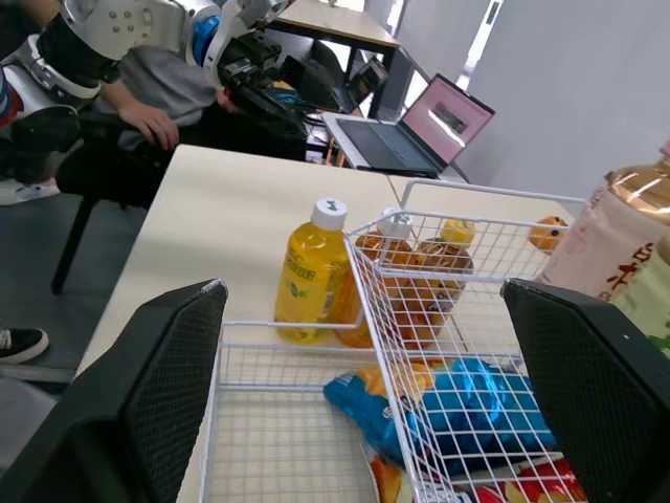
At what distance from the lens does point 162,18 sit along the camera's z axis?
14.19 inches

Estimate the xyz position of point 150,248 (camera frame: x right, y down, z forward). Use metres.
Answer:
(-0.221, -0.005, 0.482)

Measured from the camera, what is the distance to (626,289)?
19.4 cm

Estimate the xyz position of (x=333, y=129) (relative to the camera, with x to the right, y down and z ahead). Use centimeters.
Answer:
(-1.3, -37.4, 124.4)

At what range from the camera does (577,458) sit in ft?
0.246

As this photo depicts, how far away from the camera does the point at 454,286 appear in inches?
15.43

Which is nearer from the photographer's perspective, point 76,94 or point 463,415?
point 463,415

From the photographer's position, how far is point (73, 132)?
0.395 metres

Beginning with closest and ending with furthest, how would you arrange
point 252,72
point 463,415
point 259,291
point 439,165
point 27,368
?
point 463,415 < point 252,72 < point 259,291 < point 27,368 < point 439,165

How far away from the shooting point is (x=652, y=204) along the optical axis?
20.9 centimetres

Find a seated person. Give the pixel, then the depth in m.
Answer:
(148,84), 1.044 m

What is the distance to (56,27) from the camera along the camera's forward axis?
1.158 feet

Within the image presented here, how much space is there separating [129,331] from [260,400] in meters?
0.313

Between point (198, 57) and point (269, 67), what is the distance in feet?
0.213

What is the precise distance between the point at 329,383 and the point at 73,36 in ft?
1.245

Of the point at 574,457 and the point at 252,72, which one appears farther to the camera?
the point at 252,72

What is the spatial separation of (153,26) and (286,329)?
30.7cm

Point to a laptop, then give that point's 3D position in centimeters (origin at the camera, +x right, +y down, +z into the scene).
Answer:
(424, 131), at (26.4, -37.0, 125.0)

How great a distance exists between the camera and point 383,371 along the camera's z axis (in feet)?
0.633
